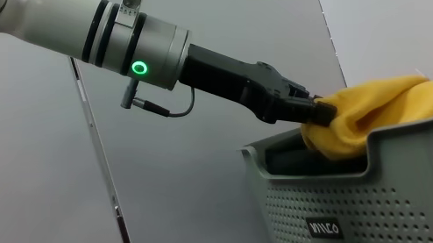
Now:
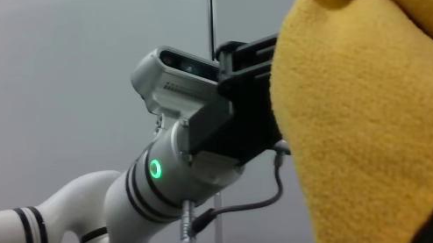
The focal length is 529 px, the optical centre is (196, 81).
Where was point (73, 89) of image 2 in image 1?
out of view
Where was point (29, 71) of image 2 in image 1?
out of view
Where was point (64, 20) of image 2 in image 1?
out of view
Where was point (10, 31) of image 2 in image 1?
out of view
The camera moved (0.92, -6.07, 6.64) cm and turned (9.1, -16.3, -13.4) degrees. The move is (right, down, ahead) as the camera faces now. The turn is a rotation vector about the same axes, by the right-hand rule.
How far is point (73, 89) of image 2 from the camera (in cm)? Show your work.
Match in image 1: out of view, so can't triangulate
Depth by eye ≈ 76.4 cm
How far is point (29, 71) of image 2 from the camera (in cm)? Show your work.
Match in image 1: out of view, so can't triangulate
Depth by eye ≈ 77.3 cm
